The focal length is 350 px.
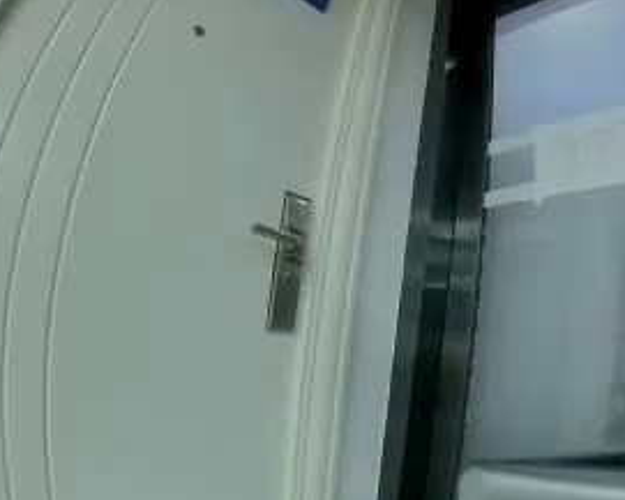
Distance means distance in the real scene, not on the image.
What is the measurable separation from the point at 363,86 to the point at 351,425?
93.8cm

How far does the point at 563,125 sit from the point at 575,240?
0.363 m

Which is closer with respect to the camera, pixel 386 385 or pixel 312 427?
pixel 312 427

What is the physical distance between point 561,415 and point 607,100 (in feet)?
2.842

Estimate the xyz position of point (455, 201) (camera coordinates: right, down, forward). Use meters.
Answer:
(0.441, -0.169, 1.059)

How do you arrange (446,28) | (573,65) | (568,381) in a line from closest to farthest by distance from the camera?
(568,381) → (573,65) → (446,28)

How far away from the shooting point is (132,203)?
68.1 cm

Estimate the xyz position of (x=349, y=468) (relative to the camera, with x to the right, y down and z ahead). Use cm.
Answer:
(7.2, 55.9, 77.6)

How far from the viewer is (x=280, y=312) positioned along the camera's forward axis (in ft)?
2.621

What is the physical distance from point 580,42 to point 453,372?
1116mm

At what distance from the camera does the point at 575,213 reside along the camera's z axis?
73.3cm

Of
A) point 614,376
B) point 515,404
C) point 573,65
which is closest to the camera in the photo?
point 614,376

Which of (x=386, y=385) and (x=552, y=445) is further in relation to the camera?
(x=386, y=385)

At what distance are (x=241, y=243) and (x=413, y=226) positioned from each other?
20.56 inches

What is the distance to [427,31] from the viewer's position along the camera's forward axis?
125.4cm

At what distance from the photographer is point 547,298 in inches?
28.59

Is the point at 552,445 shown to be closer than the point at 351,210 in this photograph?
Yes

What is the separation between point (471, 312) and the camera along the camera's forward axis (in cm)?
89.3

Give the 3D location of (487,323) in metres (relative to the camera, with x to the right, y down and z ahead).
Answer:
(0.471, 0.187, 0.845)

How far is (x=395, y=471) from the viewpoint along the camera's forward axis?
0.792 m

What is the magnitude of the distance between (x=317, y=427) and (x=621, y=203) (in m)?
0.919

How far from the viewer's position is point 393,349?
930 mm

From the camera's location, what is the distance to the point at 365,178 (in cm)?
93.5
